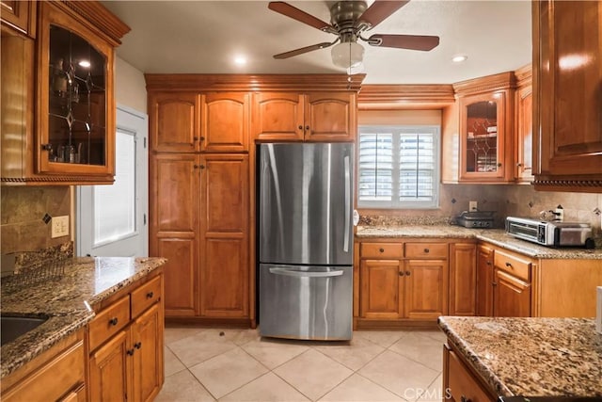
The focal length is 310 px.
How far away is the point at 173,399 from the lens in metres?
1.94

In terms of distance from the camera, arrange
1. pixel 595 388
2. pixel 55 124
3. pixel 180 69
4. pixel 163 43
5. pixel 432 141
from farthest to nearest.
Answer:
pixel 432 141 > pixel 180 69 > pixel 163 43 > pixel 55 124 > pixel 595 388

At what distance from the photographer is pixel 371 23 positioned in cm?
160

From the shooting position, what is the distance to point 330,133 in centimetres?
281

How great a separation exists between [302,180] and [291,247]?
58 centimetres

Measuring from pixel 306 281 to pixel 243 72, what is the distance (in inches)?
76.7

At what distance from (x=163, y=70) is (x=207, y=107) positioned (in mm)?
477

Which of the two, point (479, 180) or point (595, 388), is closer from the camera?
point (595, 388)

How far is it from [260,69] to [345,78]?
767mm

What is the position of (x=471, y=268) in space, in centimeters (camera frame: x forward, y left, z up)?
(287, -159, -63)

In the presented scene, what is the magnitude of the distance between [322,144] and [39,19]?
1867mm

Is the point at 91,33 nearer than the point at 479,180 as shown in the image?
Yes

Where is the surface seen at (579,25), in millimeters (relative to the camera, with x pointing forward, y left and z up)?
(853, -772, 484)

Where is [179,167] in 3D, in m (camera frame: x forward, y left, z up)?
(2.88, 1.14, 0.32)

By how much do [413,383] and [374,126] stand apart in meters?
2.50

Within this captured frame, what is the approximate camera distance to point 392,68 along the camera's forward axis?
2.65 m

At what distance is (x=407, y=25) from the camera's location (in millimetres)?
1927

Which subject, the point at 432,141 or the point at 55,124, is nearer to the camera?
the point at 55,124

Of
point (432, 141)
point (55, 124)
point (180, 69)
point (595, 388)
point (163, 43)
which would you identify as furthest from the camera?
point (432, 141)

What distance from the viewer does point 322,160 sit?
262 cm

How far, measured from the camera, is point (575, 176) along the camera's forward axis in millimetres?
872

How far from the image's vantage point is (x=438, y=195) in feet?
11.4

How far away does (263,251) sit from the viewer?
271cm
